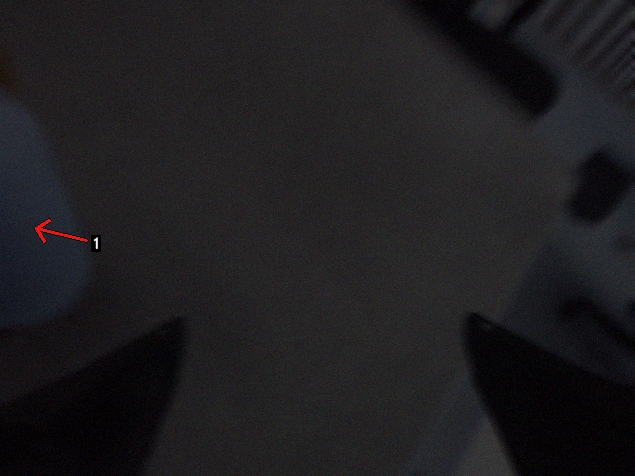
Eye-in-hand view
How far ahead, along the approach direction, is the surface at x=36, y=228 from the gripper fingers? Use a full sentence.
Along the gripper's pointing direction, the surface at x=36, y=228 lies ahead of the fingertips by 10.8 cm.
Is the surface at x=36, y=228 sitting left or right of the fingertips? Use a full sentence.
The surface at x=36, y=228 lies to the gripper's left.
